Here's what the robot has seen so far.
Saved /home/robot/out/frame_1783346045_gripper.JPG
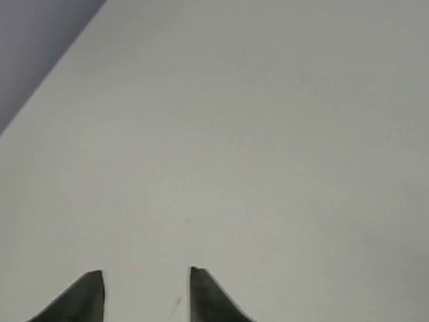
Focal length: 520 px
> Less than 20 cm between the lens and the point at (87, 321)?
Yep
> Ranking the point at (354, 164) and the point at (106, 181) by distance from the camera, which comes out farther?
The point at (106, 181)
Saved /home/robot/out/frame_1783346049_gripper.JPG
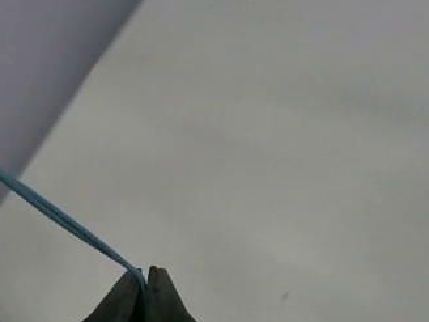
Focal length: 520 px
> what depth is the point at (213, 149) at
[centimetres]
Roughly 48.3 cm
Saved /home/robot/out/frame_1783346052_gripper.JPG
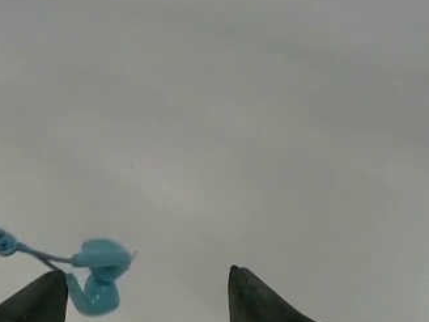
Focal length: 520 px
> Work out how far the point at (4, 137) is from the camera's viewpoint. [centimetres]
Roughly 42.6 cm
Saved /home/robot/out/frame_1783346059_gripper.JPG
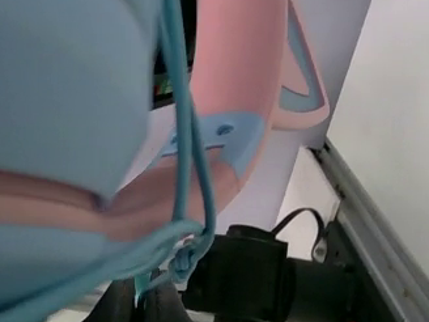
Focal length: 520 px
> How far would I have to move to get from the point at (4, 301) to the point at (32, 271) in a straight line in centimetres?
Roughly 0.5 cm
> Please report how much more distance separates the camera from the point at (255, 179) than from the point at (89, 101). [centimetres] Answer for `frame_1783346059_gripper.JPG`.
Roughly 65.1 cm
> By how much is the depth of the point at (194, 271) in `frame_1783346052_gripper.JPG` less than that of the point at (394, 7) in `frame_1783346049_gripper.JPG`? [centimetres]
14.0 cm
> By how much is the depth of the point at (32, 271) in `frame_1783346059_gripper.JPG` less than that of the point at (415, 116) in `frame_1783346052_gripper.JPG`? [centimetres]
24.7 cm
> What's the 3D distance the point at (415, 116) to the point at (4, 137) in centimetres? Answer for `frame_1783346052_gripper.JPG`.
Roughly 31.3 cm
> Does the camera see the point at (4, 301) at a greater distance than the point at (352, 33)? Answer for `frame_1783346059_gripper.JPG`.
Nope
